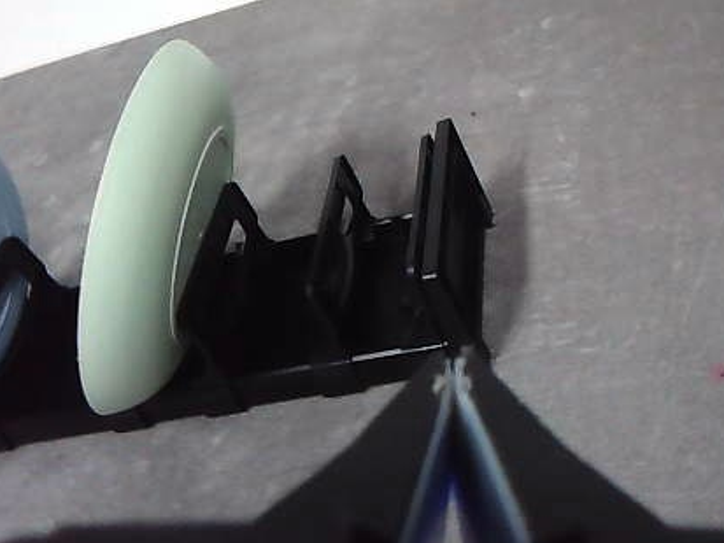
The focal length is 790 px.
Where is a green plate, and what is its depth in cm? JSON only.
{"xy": [156, 225], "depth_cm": 34.6}
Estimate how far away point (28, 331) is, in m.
0.519
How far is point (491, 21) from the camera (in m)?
0.644
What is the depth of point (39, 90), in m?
0.860
